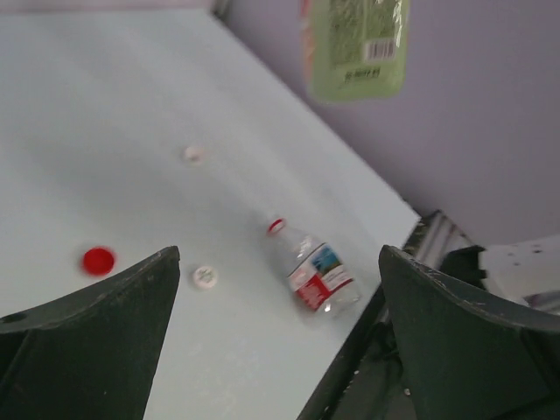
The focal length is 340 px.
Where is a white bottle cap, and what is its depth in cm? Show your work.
Position in the image: (205, 276)
Endpoints: (192, 277), (217, 277)
Apparent span = 217 - 192 = 25 px
Physical span ≈ 3.2 cm
Depth = focal length · physical span / apparent span = 340 · 3.2 / 25 = 43.5 cm
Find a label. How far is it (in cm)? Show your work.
Position in the image: (321, 275)
Endpoints: (298, 294), (338, 261)
Apparent span = √((338 - 298)² + (294 - 261)²) = 52 px
Physical span ≈ 7.2 cm
Depth = focal length · physical span / apparent span = 340 · 7.2 / 52 = 47.1 cm
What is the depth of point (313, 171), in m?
0.651
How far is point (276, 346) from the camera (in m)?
0.423
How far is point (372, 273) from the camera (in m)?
0.577
